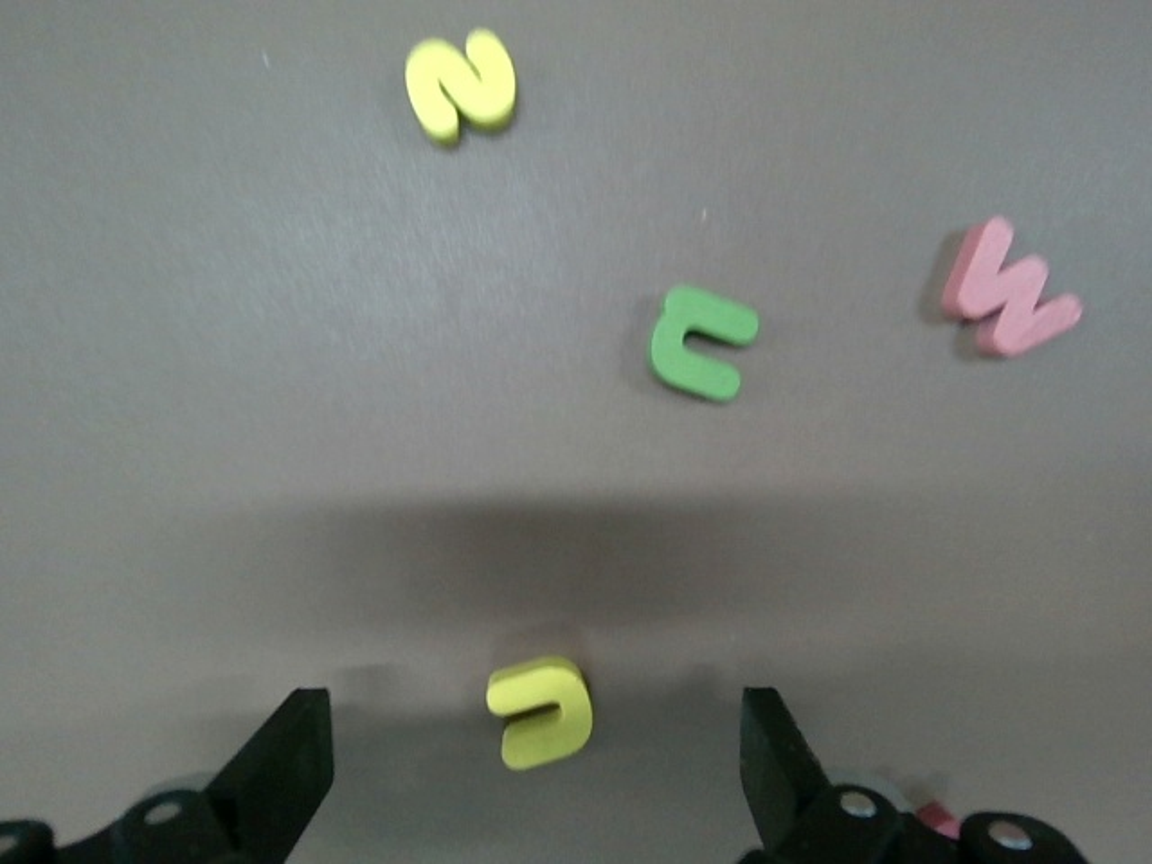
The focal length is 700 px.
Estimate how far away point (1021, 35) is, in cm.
18.0
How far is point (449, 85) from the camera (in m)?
0.159
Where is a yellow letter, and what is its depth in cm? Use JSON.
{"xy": [445, 81], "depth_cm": 15.9}
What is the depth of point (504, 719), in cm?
17.8
